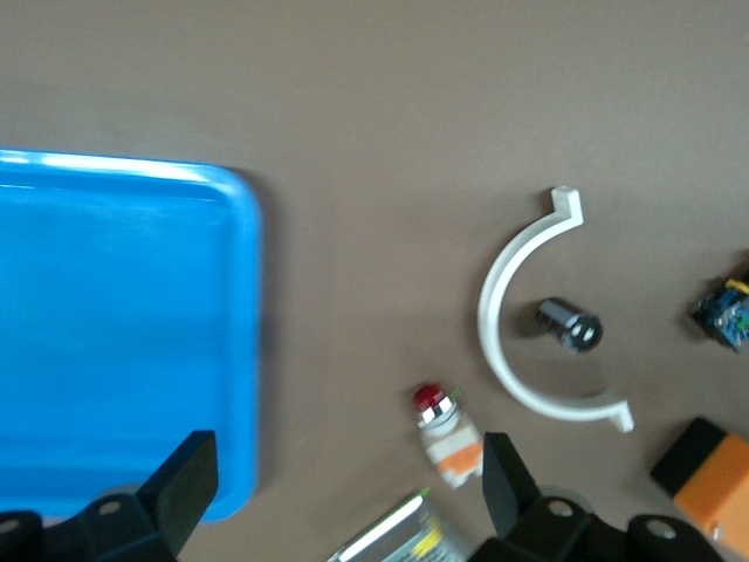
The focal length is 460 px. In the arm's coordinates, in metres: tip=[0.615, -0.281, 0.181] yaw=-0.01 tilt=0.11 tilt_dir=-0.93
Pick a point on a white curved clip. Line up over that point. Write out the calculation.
White curved clip: pixel (602, 406)
Spot straight below the gripper: (348, 325)
Gap right in the picture ~ 0.197 m
Gap up in the picture ~ -0.069 m
Picture right, in the arm's axes = (cos(yaw), sin(yaw)) = (cos(-0.01), sin(-0.01)) = (1.000, -0.010)
Picture up, in the arm's axes = (-sin(yaw), cos(yaw)) = (0.010, 1.000)
Move = gap right * picture right + gap up * picture up = 0.197 * (1.000, -0.010) + (-0.069) * (0.010, 1.000) = (0.196, -0.071) m
New position = tip + move = (0.615, -0.281) + (0.196, -0.071) = (0.811, -0.352) m
Distance to move = sqrt(0.196**2 + (-0.071)**2) = 0.208 m
Lined up to begin with (within 0.02 m)? 0.208 >= 0.02, so no
